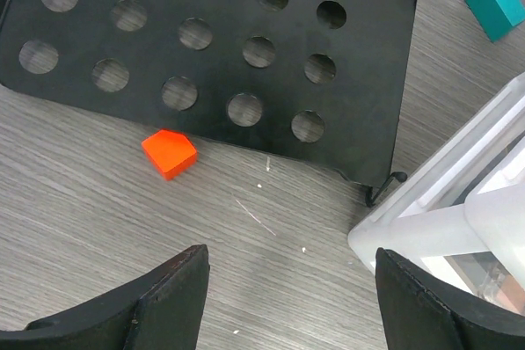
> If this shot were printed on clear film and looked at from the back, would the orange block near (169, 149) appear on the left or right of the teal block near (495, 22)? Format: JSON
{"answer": "right"}
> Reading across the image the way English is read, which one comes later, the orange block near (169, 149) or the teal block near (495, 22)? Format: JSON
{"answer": "the teal block"}
